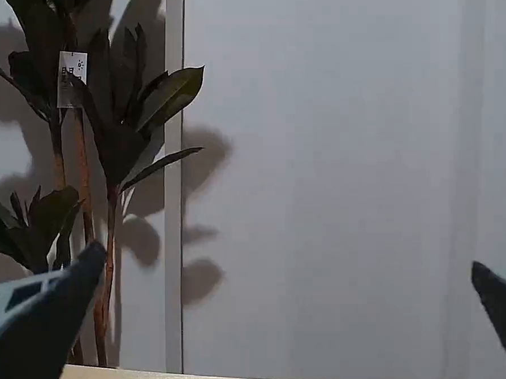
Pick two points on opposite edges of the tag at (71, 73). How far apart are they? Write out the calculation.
True size ~ 12.3 cm
Opposite edges: (70, 107), (73, 52)
Size in the image = sqrt((73 - 70)**2 + (107 - 52)**2) = 55 px
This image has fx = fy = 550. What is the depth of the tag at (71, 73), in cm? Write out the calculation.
Distance = focal length * true size / size in the image = 550 * 12.3 / 55 = 123.0 cm
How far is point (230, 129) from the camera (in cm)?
156.6
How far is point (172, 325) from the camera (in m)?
1.480
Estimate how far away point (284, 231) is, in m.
1.584
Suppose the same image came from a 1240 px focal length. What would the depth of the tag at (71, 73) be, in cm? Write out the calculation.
Distance = focal length * true size / size in the image = 1240 * 12.3 / 55 = 277.3 cm
